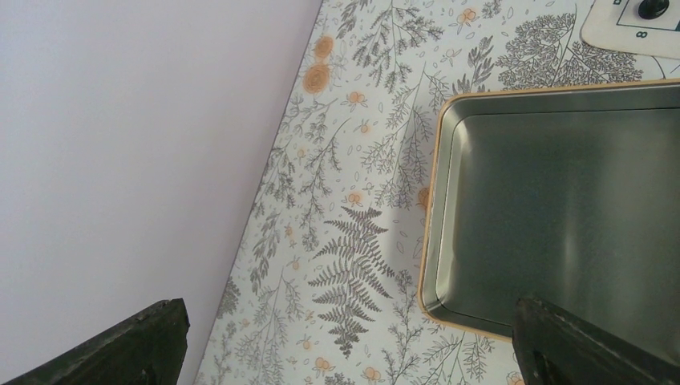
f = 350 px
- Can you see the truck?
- nope
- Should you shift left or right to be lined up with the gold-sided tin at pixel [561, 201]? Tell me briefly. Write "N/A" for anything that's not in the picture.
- The gold-sided tin at pixel [561, 201] lies to the gripper's right.
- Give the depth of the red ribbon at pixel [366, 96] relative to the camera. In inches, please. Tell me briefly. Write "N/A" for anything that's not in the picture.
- N/A
